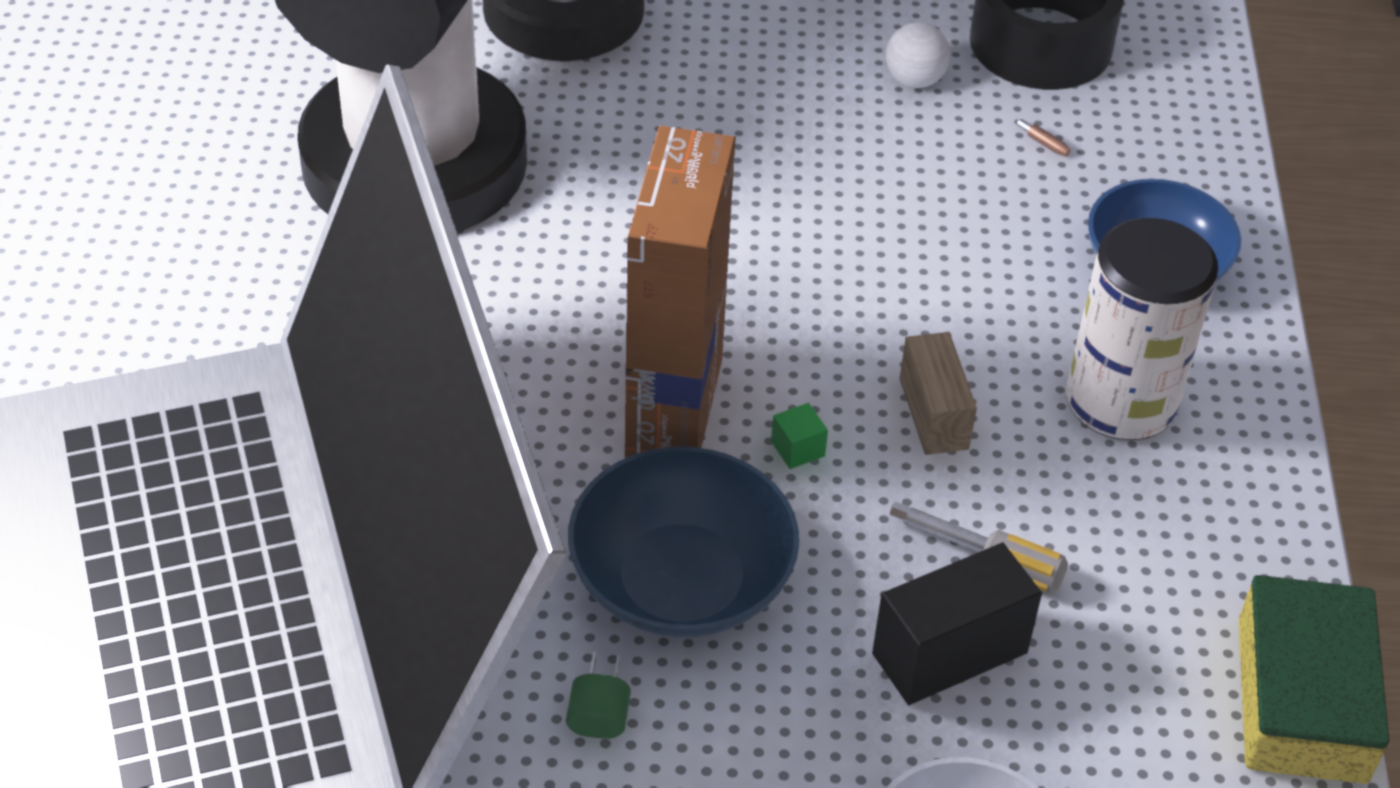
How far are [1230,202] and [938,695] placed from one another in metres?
0.44

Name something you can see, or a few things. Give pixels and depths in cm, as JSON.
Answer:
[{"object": "screwdriver", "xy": [1025, 551], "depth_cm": 121.8}, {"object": "ball", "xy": [918, 55], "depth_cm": 147.2}]

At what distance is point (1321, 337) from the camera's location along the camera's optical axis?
2.38 m

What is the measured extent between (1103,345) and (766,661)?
0.26 metres

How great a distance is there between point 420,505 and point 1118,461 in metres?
0.42

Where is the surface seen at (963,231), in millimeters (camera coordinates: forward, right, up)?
(1414, 166, 102)

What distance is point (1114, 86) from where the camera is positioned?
1512mm

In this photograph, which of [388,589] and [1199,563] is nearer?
[388,589]

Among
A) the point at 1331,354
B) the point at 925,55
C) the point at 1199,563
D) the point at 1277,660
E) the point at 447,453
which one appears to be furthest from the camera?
the point at 1331,354

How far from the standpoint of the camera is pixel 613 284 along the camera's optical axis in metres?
1.37

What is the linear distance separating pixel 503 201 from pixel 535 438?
18.9 centimetres

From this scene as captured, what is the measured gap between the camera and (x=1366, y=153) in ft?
8.45

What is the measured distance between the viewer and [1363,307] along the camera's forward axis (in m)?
2.41

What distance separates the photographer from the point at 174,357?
1.32 m

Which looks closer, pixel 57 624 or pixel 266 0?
pixel 57 624

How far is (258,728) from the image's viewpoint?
113.9 cm

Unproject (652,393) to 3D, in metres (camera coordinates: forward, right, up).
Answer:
(1.235, -0.026, 0.000)

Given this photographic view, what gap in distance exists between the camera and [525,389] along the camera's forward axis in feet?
4.31
